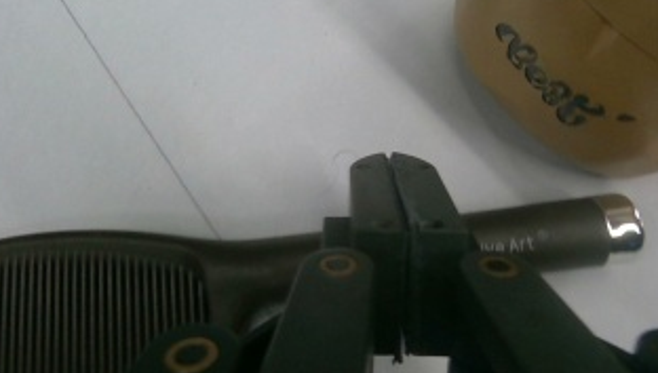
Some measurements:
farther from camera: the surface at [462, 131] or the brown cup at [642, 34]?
surface at [462, 131]
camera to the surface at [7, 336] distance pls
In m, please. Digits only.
0.135
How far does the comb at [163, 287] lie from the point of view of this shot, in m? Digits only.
0.130
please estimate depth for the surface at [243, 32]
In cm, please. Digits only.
15.8
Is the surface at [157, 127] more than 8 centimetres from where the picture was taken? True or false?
True
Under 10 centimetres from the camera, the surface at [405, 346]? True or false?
True
